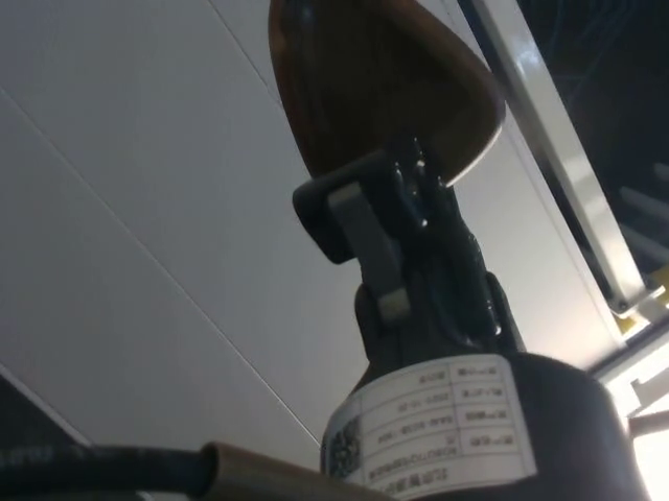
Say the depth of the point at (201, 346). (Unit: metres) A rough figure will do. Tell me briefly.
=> Its depth is about 1.6 meters.
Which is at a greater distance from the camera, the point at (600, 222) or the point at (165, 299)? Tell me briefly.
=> That's the point at (600, 222).
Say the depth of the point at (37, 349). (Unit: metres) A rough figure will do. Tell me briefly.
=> I'd say 1.5 meters.
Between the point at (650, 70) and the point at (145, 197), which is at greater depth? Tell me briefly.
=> The point at (650, 70) sits farther back.
